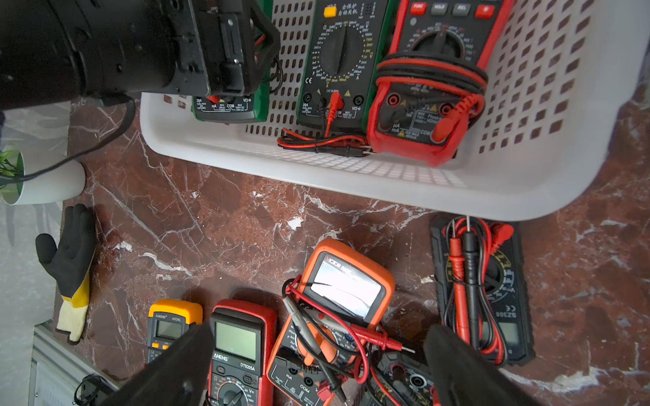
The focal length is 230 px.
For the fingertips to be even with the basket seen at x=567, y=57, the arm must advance 3.6 inches.
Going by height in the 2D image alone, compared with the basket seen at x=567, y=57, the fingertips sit lower.
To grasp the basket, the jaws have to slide right.
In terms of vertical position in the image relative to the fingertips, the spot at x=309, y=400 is further down.
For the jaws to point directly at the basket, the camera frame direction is up.
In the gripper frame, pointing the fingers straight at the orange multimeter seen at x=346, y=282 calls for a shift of 1.0 inches to the right and 2.7 inches down.
